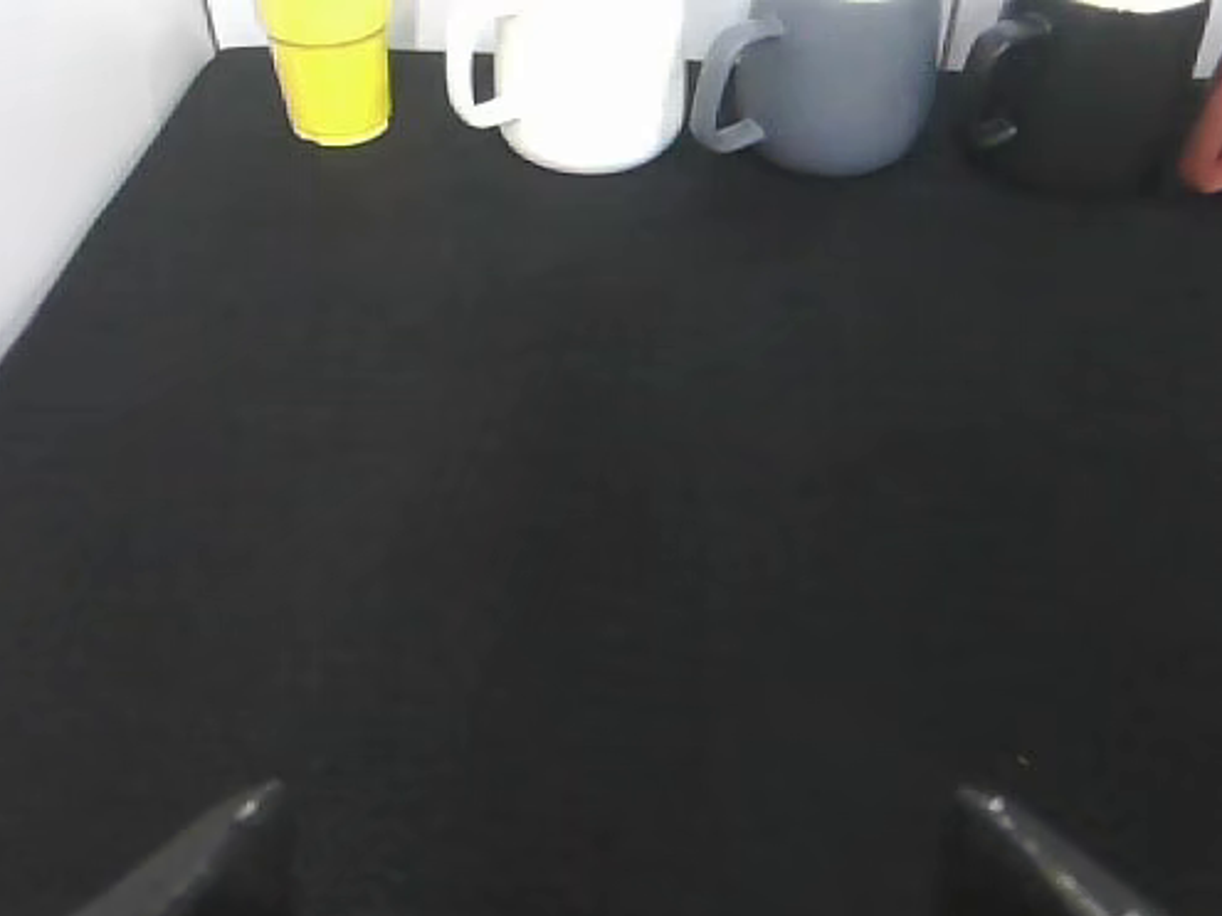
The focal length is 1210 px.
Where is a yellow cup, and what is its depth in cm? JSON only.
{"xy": [329, 65], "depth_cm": 52.7}
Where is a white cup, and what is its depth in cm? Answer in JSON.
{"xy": [578, 75], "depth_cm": 49.9}
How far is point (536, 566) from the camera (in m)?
0.365
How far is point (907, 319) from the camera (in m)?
0.451
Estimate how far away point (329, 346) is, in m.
0.444
